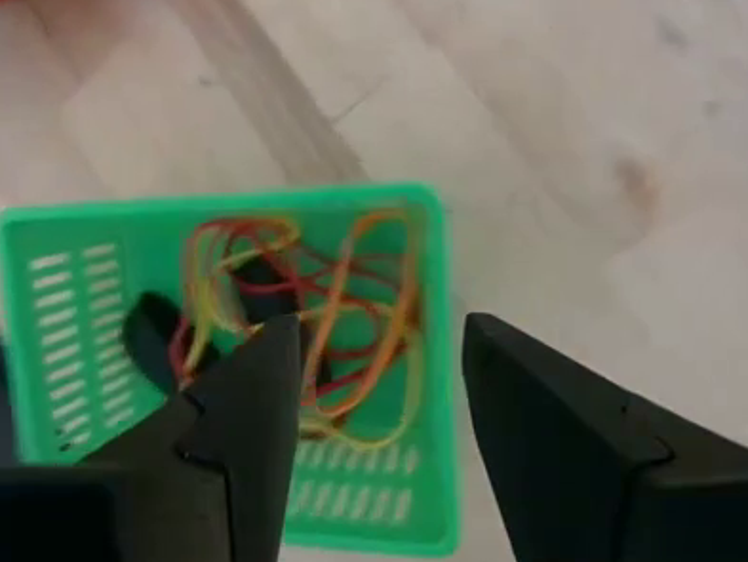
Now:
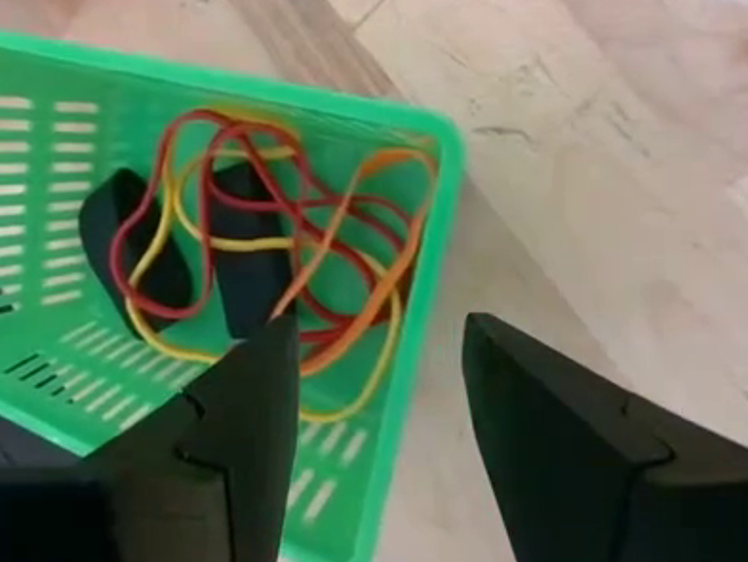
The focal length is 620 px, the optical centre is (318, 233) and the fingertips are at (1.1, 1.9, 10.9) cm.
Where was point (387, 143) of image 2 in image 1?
[370, 211]
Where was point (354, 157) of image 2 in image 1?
[346, 228]
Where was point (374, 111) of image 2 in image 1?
[357, 192]
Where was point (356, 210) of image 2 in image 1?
[356, 268]
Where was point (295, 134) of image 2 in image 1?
[293, 223]
